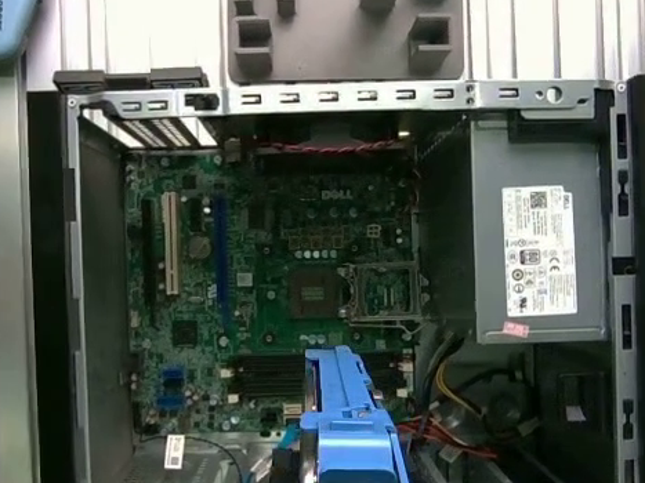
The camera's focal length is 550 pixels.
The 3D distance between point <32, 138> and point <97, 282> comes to 3.9 inches.
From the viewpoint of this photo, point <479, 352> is 18.8 inches away.
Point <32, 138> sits 12.0 inches from the camera.
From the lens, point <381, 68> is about 19.1 inches away.
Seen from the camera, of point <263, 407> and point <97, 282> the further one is point <263, 407>.
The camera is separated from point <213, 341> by 18.1 inches.
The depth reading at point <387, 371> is 18.1 inches.
